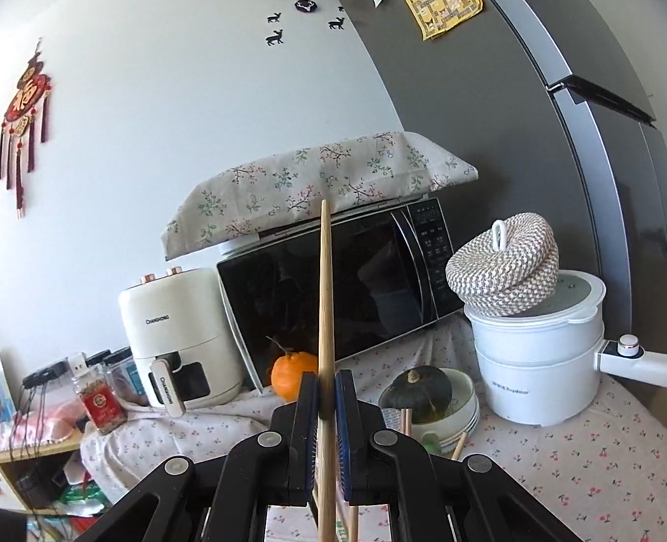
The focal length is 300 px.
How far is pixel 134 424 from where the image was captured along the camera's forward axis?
0.499 m

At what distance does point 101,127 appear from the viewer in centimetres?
70.9

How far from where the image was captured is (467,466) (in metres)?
0.060

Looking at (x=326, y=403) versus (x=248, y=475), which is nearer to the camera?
(x=248, y=475)

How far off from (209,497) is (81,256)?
1.008 metres

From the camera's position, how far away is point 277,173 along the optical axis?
19.63 inches

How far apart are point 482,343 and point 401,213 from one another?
28.7 cm

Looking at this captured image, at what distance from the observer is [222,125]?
0.802m

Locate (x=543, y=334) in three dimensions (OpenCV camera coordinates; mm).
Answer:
(255, 70, 298)

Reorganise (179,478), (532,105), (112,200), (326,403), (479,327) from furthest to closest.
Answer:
1. (112,200)
2. (532,105)
3. (479,327)
4. (326,403)
5. (179,478)

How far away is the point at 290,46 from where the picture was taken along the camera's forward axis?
83.5cm

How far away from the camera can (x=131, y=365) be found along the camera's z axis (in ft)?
1.902

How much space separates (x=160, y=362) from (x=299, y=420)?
506mm

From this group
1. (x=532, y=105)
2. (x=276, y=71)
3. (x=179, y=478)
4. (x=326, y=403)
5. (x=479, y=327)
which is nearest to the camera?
(x=179, y=478)

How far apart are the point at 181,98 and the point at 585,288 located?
1113mm

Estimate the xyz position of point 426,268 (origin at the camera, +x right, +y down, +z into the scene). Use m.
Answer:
(0.181, -0.006, 0.574)

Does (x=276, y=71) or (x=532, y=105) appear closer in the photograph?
(x=532, y=105)

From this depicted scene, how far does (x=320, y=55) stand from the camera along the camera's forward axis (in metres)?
0.855

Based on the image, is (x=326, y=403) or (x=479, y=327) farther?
(x=479, y=327)

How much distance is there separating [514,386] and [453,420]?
9.9 centimetres

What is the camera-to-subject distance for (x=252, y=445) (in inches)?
2.66

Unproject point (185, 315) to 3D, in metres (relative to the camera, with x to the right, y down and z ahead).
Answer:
(-0.291, 0.082, 0.543)

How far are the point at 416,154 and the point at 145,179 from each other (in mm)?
751
